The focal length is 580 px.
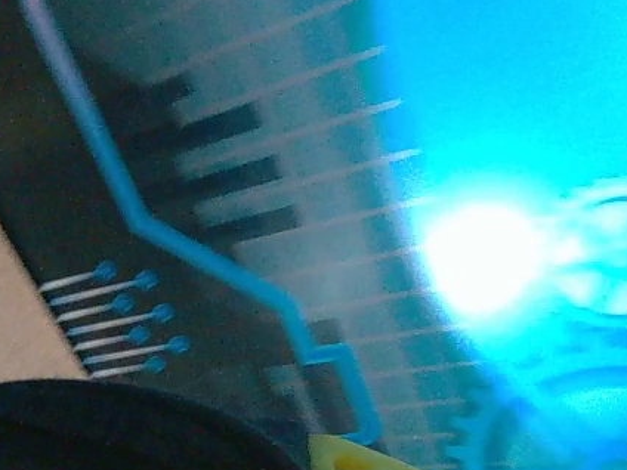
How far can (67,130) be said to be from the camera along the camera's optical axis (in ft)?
1.601

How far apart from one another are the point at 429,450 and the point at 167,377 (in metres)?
0.267

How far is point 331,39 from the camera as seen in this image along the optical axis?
40.1 cm

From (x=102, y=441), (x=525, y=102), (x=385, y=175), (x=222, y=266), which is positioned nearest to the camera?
(x=102, y=441)

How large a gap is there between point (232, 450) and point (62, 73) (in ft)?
1.534

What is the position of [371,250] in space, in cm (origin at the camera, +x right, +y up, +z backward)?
(4.6, -1.3, -46.2)

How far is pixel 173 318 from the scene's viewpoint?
1.786 ft

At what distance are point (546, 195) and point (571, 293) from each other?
0.081 m

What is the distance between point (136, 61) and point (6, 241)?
23.7 centimetres

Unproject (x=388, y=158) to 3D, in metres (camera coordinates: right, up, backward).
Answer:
(0.054, 0.055, -0.427)

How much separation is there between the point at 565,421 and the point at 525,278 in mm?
141

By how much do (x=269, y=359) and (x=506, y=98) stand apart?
1.002 ft

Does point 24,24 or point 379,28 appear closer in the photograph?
point 379,28

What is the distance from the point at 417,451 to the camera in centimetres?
53.6

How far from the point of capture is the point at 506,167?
16.05 inches

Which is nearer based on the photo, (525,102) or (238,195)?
(525,102)

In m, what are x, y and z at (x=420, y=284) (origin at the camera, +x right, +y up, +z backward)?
(0.086, -0.040, -0.464)

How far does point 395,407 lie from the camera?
1.710 feet

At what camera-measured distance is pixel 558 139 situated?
391 mm

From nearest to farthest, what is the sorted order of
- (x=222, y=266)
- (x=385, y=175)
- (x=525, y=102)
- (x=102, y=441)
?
(x=102, y=441)
(x=525, y=102)
(x=385, y=175)
(x=222, y=266)

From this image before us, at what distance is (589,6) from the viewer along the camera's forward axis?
35.4 centimetres

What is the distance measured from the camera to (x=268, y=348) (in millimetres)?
530
